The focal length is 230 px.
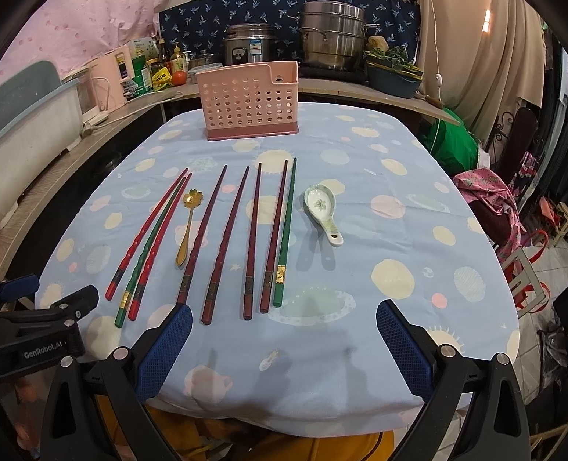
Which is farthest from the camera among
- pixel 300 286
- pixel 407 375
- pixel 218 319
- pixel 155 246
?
pixel 155 246

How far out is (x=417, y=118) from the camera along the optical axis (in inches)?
28.19

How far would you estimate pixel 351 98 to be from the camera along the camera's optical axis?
63.4cm

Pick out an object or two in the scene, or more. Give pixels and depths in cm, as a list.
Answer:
- ceramic spoon [323,211]: 26.4 cm
- pink holder [247,101]: 37.0 cm

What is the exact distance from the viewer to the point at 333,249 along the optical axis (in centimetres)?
22.9

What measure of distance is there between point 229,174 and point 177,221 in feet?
0.360

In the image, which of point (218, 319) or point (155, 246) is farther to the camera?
point (155, 246)

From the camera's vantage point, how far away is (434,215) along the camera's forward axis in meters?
0.263

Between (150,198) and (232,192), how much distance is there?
13.2cm

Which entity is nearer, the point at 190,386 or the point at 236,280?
the point at 190,386

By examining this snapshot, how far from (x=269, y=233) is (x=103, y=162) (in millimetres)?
652

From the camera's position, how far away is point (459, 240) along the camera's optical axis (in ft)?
0.766

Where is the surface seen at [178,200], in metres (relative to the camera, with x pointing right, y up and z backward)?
(-0.147, 0.043, -0.290)

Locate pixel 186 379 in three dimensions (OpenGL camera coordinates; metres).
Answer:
(-0.078, -0.118, -0.141)

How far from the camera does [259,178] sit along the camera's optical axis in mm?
314

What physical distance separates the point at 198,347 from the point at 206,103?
1.318 feet

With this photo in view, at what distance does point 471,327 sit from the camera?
0.513 feet

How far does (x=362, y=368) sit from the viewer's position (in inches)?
5.82
